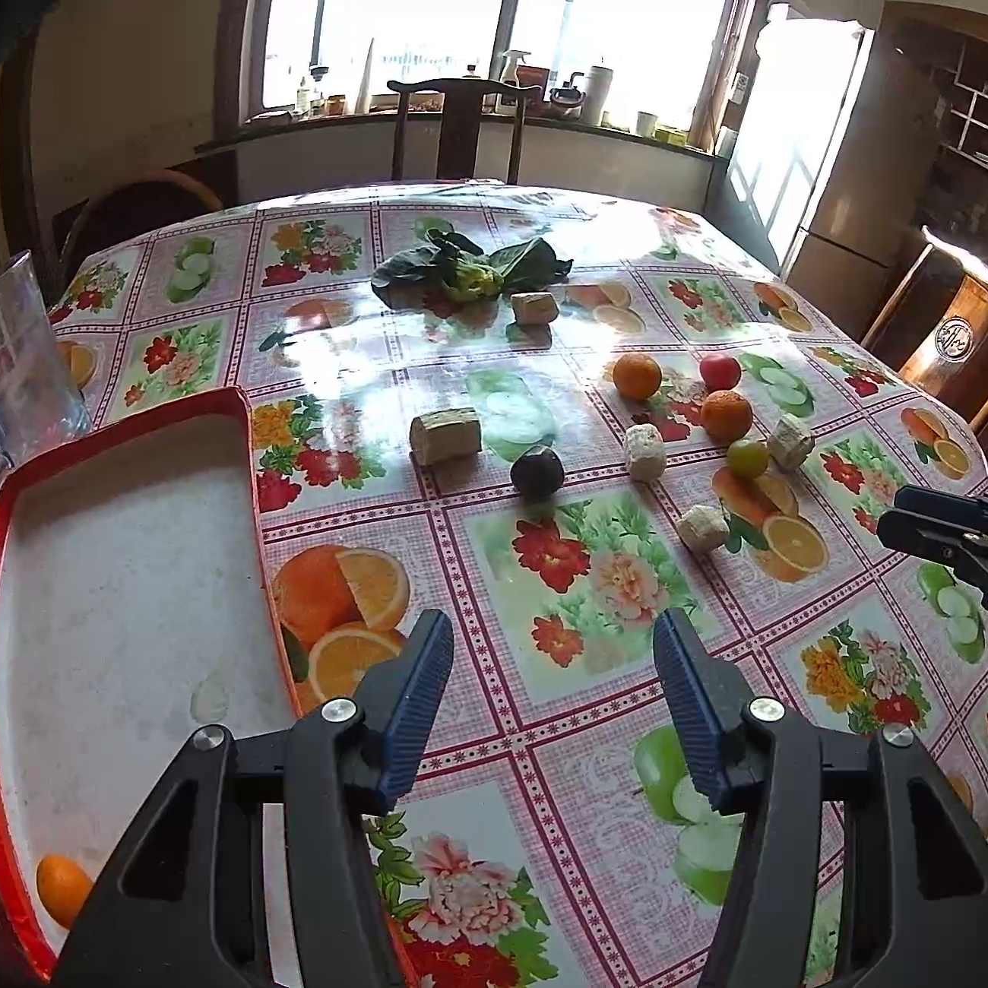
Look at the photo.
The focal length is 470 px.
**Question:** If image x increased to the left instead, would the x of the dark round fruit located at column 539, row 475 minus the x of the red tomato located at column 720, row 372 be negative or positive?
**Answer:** positive

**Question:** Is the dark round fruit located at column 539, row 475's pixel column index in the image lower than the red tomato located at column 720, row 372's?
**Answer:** yes

